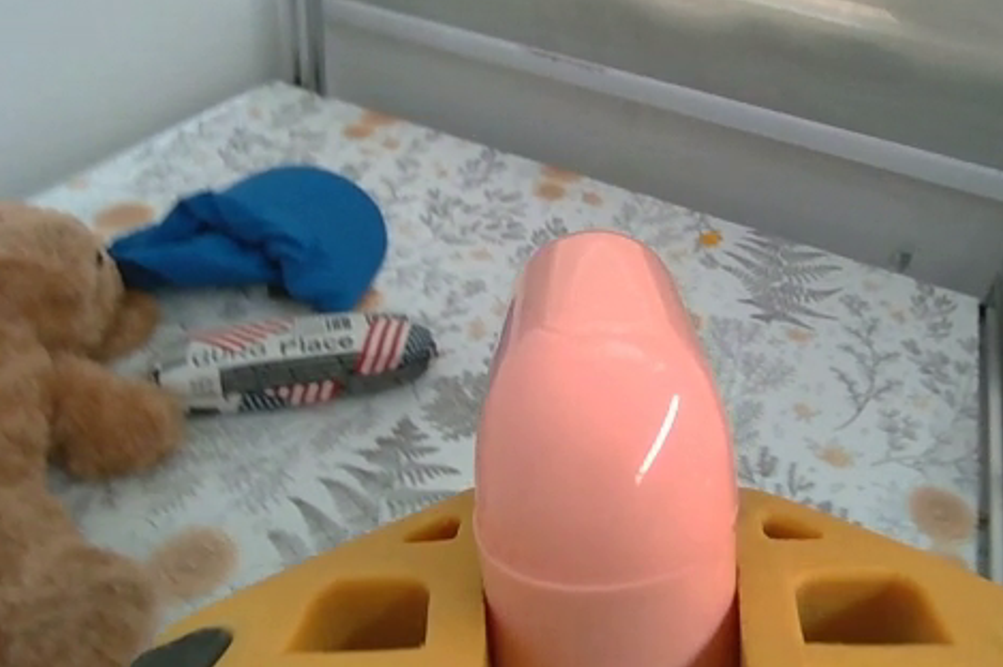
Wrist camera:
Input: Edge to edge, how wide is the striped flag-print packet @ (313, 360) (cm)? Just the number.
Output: 5.4
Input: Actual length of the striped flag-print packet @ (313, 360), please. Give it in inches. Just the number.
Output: 6.2
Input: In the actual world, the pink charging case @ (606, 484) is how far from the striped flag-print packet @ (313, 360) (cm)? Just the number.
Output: 46.5
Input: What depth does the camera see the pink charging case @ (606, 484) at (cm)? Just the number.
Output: 6.0
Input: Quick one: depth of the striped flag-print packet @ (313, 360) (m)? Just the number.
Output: 0.489
